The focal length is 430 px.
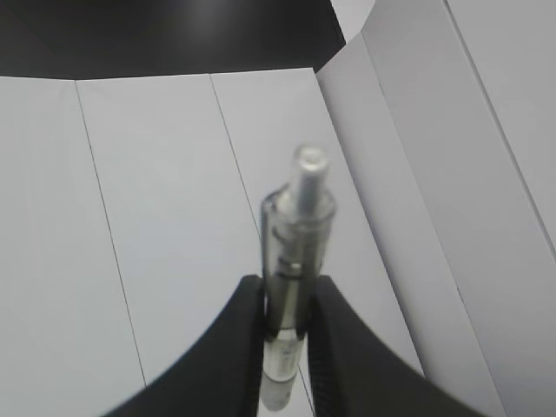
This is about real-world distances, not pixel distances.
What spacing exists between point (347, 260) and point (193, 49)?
37.15 inches

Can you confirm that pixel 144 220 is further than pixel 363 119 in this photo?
No

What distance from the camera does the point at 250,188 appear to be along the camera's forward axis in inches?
49.61

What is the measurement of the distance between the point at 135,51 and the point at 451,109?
1.047 meters

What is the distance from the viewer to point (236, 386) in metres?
0.070

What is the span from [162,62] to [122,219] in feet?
2.185

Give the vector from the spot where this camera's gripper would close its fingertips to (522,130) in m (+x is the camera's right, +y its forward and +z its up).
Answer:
(0.501, 0.770, 0.163)

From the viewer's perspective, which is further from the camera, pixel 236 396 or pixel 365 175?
pixel 365 175

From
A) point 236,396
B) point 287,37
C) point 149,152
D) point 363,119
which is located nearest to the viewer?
point 236,396

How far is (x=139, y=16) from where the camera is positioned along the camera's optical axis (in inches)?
60.32

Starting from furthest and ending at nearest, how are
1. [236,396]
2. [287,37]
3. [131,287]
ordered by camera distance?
1. [287,37]
2. [131,287]
3. [236,396]

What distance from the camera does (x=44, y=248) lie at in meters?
1.013

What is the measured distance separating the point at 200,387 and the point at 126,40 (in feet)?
5.249

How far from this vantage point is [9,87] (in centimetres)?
110.7

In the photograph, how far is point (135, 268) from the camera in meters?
1.078

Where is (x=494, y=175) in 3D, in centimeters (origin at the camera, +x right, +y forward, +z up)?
(49.0, 97.7, 4.4)

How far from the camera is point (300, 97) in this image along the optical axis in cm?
143.6

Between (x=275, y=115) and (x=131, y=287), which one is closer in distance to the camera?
(x=131, y=287)

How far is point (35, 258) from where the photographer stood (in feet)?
3.281

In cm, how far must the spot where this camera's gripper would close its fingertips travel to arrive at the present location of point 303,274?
2.8

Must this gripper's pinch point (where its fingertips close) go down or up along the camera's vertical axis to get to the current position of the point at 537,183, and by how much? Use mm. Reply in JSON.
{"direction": "up", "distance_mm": 53}

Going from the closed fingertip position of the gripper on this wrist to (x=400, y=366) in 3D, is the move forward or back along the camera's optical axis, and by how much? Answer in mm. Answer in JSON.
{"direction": "back", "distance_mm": 44}

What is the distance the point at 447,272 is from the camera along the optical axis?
46.31 inches

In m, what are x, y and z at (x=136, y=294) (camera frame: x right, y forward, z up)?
(-0.351, 1.063, -0.249)

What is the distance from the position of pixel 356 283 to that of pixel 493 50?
0.737 m

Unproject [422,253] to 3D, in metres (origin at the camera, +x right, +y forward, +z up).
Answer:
(0.418, 1.244, -0.171)

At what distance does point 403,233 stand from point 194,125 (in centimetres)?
70.5
